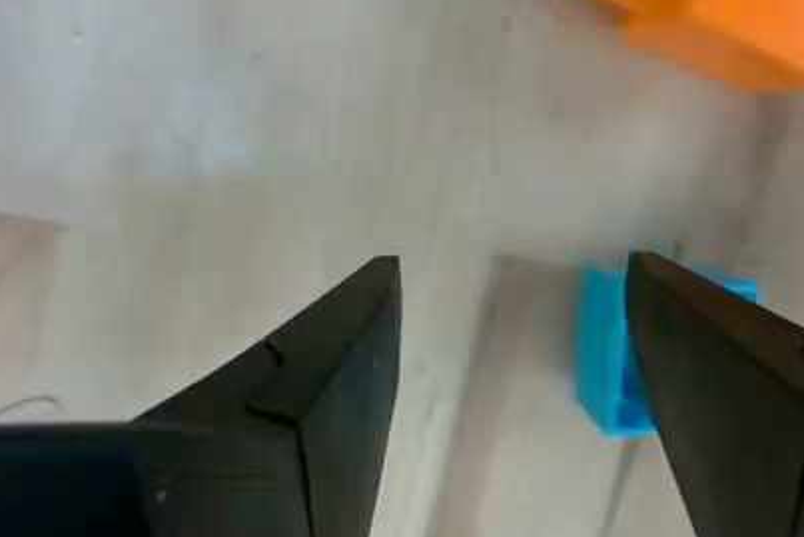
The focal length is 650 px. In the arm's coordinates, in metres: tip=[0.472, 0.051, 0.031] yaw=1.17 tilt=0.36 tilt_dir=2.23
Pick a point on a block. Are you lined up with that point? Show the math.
Block: at (603, 348)
Where the gripper would land: (483, 257)
Error right in the image: about 0.024 m
Error up in the image: about -0.018 m
Image right, in the arm's axes = (cos(yaw), sin(yaw)) = (cos(1.17), sin(1.17)) = (0.390, 0.921)
Image up, in the arm's axes = (-sin(yaw), cos(yaw)) = (-0.921, 0.390)
Move = error right * image right + error up * image up = 0.024 * (0.390, 0.921) + (-0.018) * (-0.921, 0.390) = (0.026, 0.015) m
Target = tip + move = (0.472, 0.051) + (0.026, 0.015) = (0.498, 0.066) m
Length of the move = sqrt(0.026^2 + 0.015^2) = 0.030 m
Lined up (within 0.02 m)? 0.030 >= 0.02, so no
